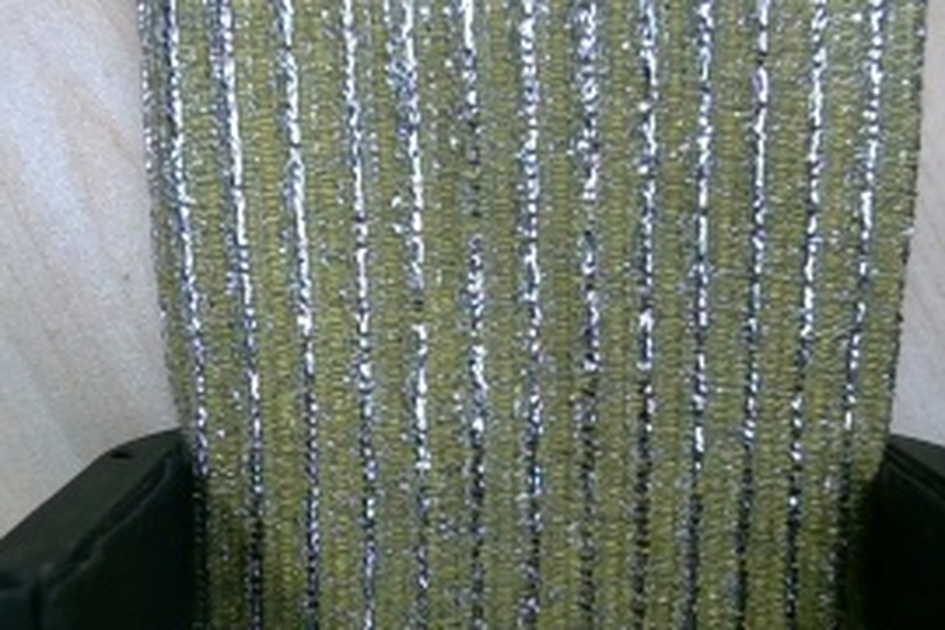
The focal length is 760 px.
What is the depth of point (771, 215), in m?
0.076
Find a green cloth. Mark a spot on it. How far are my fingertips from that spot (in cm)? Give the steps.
Where the fingertips would meet: pixel (520, 463), depth ≈ 11.2 cm
Green cloth: pixel (530, 215), depth ≈ 7.8 cm
Forward = object depth - fingertip depth = 7.8 - 11.2 = -3.4 cm
Right of the fingertips ≈ -0.2 cm
Down from the fingertips ≈ -2.7 cm
Distance = sqrt(forward^2 + right^2 + down^2) = sqrt((-3.4)^2 + (-0.2)^2 + (-2.7)^2) = 4.3 cm
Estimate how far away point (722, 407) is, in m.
0.078
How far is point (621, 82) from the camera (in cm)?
7.6
